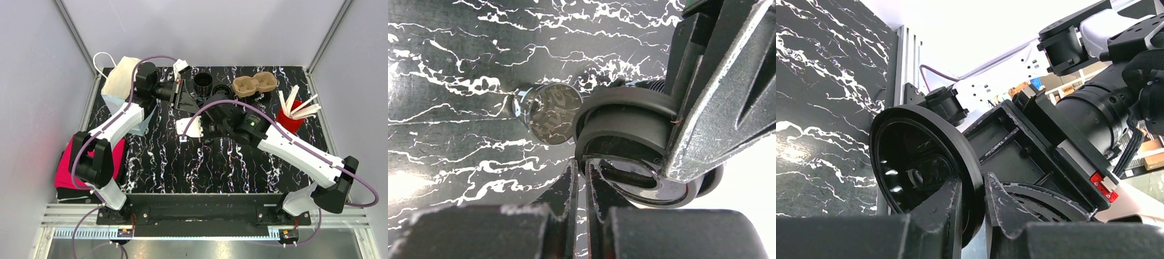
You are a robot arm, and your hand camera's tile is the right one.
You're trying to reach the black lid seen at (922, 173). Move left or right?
left

